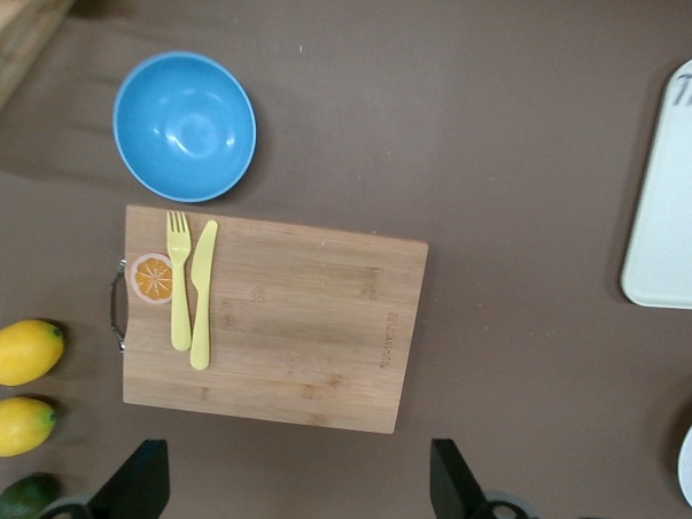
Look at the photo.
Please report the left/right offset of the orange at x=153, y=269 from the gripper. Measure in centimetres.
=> 18.2 to the left
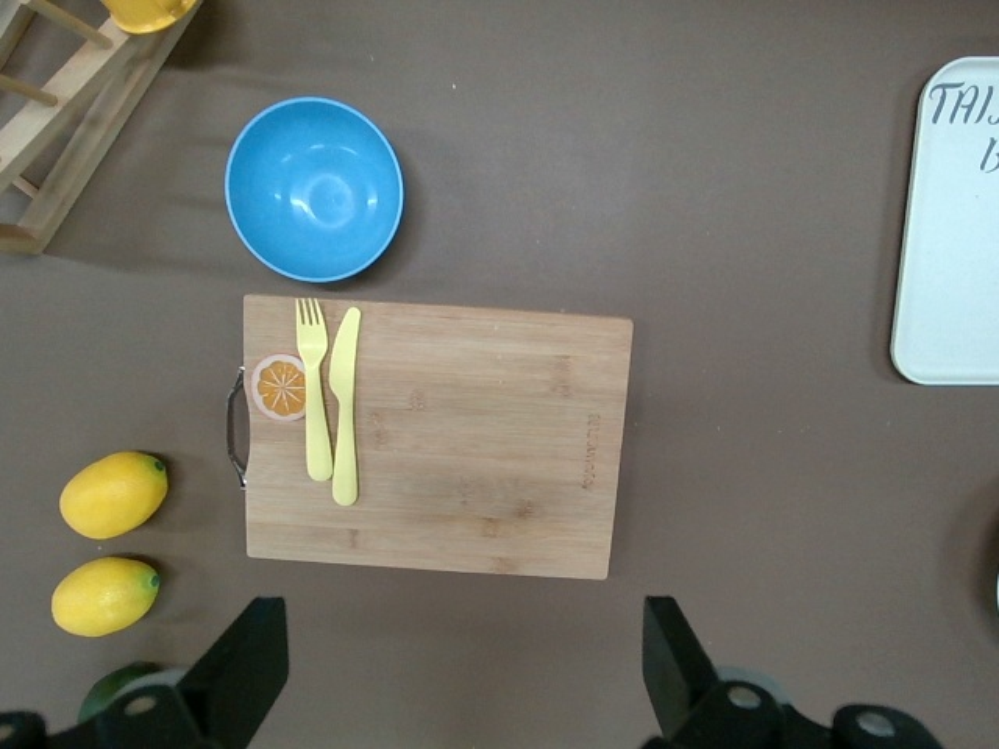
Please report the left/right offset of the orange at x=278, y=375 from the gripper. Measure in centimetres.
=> 18.2 to the left
